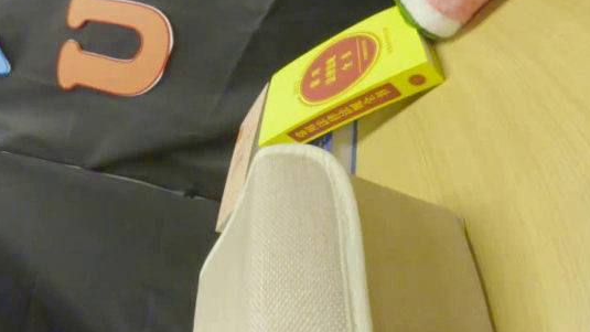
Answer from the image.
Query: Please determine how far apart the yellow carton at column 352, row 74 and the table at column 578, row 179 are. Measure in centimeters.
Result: About 29.2 centimeters
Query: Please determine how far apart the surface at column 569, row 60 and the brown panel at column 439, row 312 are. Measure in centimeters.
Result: About 25.9 centimeters
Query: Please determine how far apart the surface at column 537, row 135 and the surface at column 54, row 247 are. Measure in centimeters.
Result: About 101.5 centimeters
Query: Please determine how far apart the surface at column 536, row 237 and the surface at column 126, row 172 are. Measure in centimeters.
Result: About 99.8 centimeters
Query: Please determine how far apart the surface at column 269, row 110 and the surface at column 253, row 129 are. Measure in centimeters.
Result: About 12.9 centimeters
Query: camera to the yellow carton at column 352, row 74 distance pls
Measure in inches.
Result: About 16.4 inches
